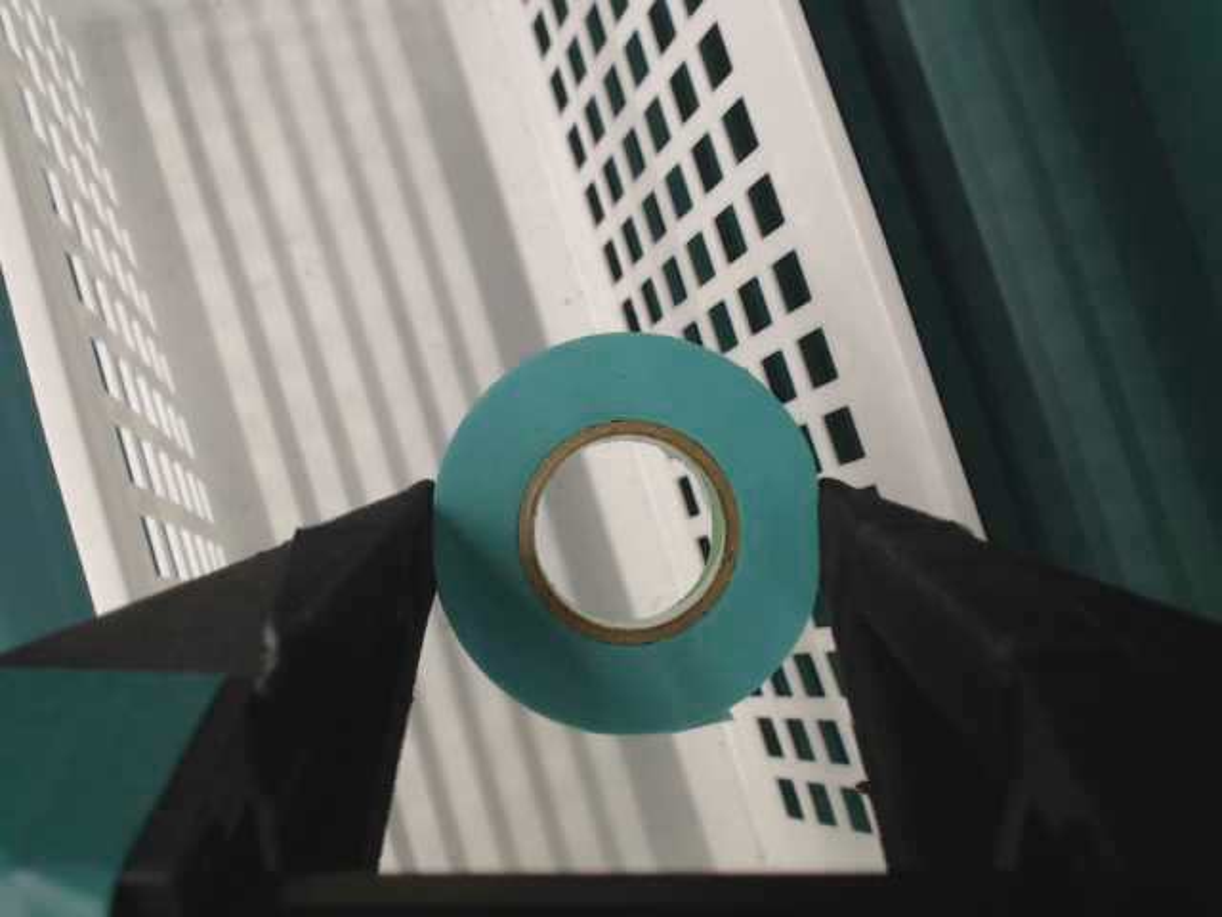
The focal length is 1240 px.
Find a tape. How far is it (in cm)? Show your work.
Location: (669, 673)
Opposite edges: (626, 335), (626, 732)
Apparent size = 732 − 335 = 397 px
Real size ≈ 5.1 cm
Depth = focal length × real size ÷ apparent size = 1240 × 5.1 ÷ 397 = 15.9 cm
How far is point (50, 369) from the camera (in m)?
0.178
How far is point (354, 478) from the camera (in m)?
0.316
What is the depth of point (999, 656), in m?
0.098
